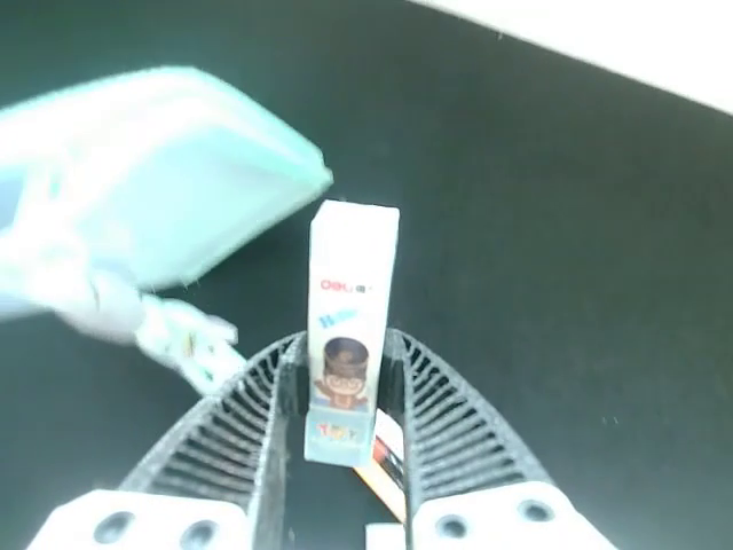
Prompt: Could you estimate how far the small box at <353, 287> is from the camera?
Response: Approximately 4.6 inches.

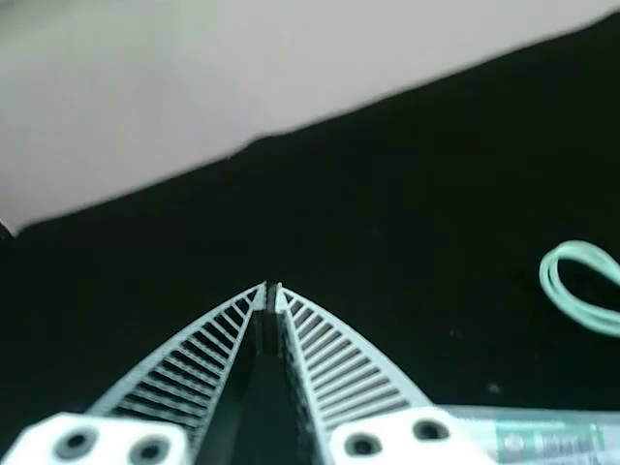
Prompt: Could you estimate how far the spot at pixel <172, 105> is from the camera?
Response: Approximately 20.2 inches.

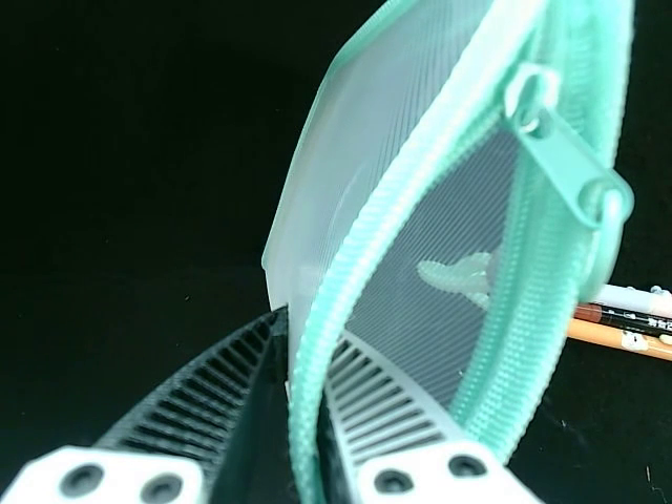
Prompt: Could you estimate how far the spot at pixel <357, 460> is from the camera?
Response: Approximately 3.3 inches.

